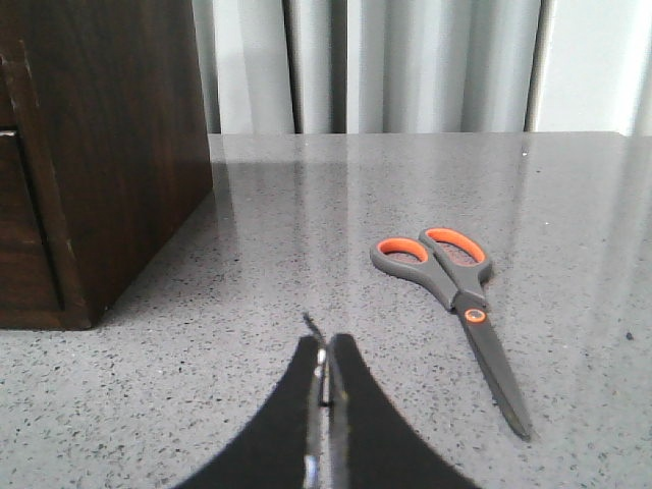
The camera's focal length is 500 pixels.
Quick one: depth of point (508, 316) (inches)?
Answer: 11.5 inches
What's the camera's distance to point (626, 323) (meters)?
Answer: 0.283 meters
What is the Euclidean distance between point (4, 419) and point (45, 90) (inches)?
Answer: 6.0 inches
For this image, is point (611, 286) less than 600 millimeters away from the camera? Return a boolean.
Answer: true
